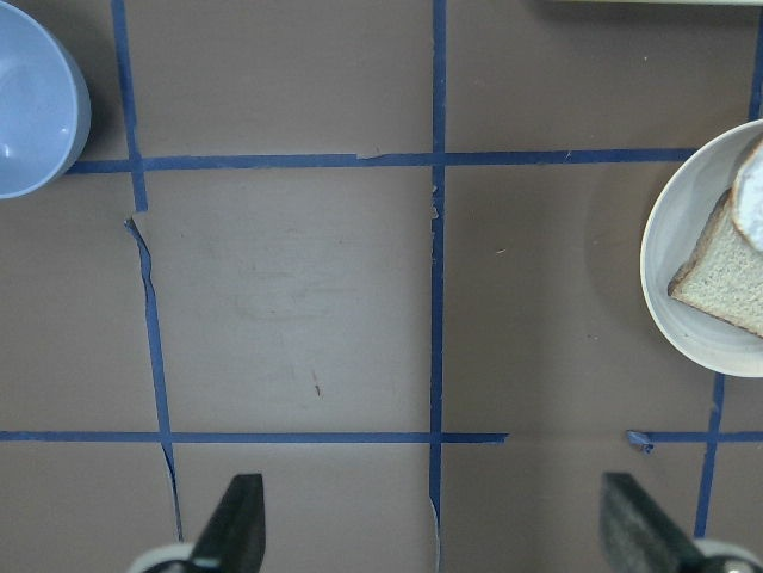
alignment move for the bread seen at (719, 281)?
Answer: 9.7 in to the right and 1.3 in up
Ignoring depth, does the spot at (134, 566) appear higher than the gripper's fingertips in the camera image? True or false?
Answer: false
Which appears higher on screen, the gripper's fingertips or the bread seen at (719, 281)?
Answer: the bread seen at (719, 281)
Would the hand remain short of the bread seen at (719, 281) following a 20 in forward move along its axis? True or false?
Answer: false
